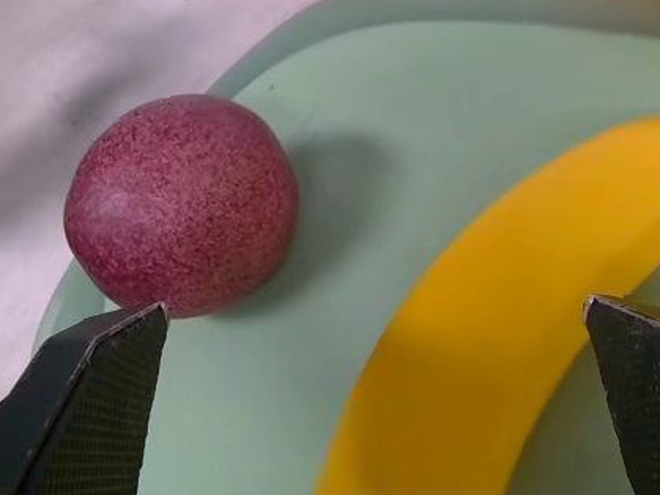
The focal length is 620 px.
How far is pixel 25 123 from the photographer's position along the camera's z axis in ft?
1.08

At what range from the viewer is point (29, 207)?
0.29 m

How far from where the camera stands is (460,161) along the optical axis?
0.593 ft

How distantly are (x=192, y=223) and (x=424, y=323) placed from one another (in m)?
0.06

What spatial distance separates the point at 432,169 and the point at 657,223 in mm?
70

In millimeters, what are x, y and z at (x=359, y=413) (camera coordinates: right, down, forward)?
(6, 34, 125)

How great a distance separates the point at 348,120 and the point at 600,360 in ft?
0.43

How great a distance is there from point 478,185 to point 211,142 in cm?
7.3

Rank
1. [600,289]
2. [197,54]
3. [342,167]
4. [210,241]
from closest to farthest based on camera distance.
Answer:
1. [600,289]
2. [210,241]
3. [342,167]
4. [197,54]

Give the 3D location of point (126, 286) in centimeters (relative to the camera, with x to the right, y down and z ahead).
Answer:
(-5.3, 1.0, 16.1)

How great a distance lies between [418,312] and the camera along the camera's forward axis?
0.431ft

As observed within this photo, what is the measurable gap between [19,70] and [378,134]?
27.1cm

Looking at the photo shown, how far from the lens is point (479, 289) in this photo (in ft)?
0.42

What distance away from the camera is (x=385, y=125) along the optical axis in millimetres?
201

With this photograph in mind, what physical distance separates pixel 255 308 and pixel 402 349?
0.237ft

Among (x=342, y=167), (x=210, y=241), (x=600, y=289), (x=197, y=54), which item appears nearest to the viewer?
(x=600, y=289)

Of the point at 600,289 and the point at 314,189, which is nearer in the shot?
the point at 600,289

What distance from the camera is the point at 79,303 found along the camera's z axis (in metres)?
0.23

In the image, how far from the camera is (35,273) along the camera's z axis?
25.8cm

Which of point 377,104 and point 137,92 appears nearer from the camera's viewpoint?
point 377,104

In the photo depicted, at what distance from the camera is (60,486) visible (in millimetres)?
60

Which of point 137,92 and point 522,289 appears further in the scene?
point 137,92

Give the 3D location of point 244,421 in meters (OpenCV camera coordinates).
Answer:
(-0.024, 0.049, 0.172)
